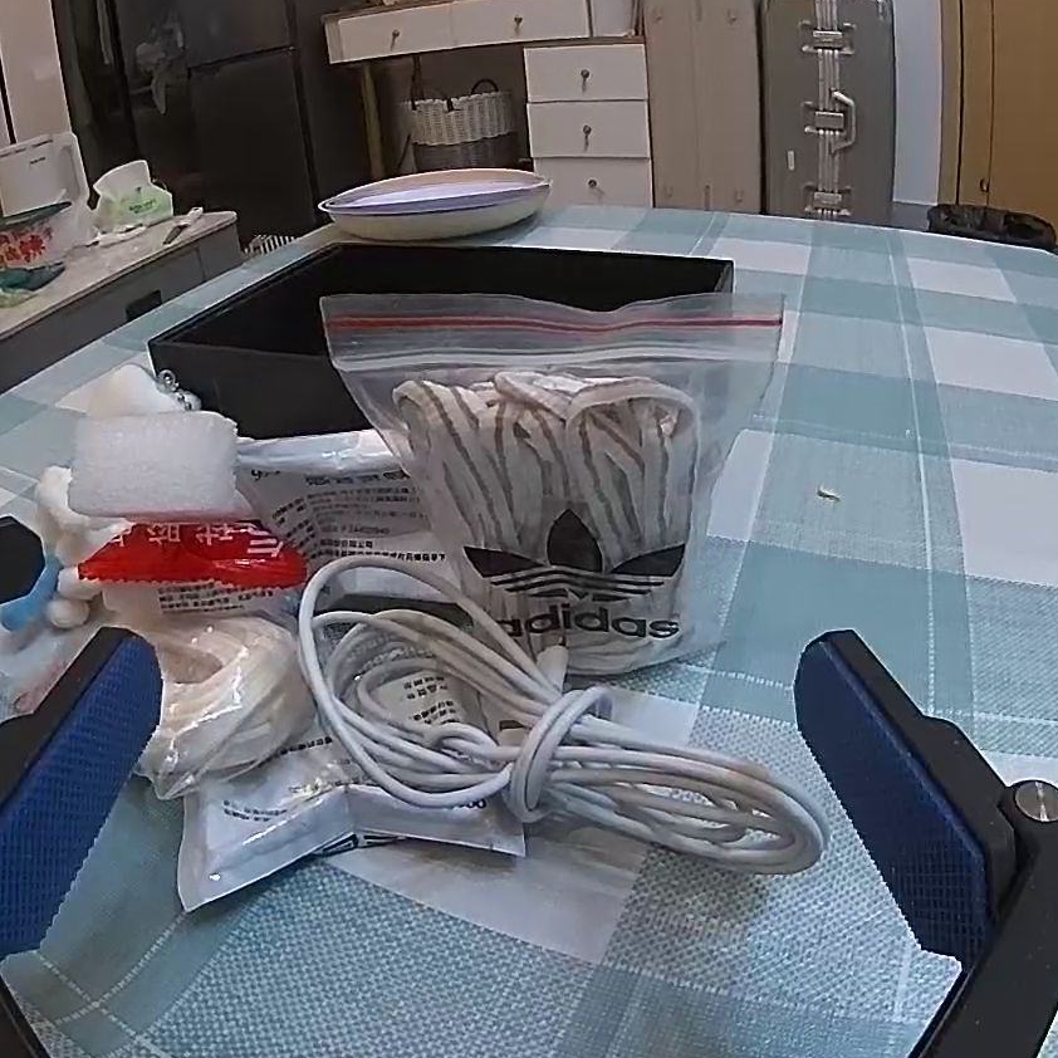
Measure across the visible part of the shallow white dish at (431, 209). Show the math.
Actual span ≈ 17.6 cm
Edge pixels: (327, 216), (548, 196)
Span in pixels = sqrt((548 - 327)^2 + (216 - 196)^2) = 222 px
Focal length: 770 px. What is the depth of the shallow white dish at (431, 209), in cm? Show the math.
Depth = focal length * actual span / span in pixels = 770 * 17.6 / 222 = 61.0 cm
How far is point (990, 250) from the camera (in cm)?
51.5
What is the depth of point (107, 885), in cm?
14.2
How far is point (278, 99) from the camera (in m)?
2.27
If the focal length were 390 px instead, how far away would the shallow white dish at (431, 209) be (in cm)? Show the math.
Depth = focal length * actual span / span in pixels = 390 * 17.6 / 222 = 30.9 cm
